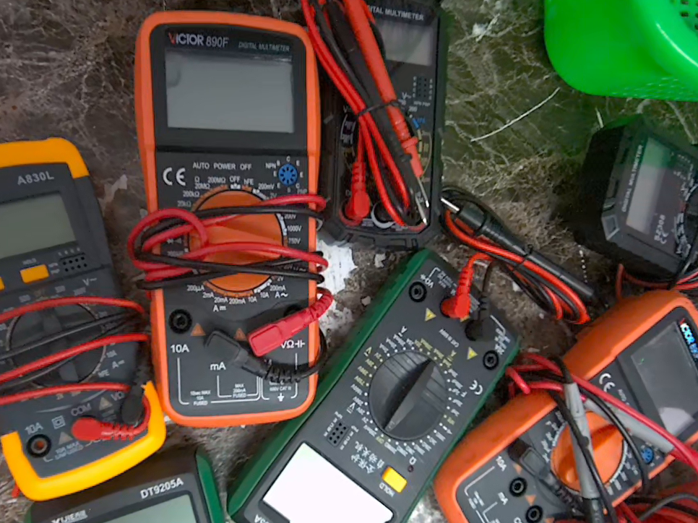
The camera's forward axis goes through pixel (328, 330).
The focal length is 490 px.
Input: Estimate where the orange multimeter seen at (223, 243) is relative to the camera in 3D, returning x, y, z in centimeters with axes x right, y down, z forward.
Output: [-3.8, -3.5, 20.2]
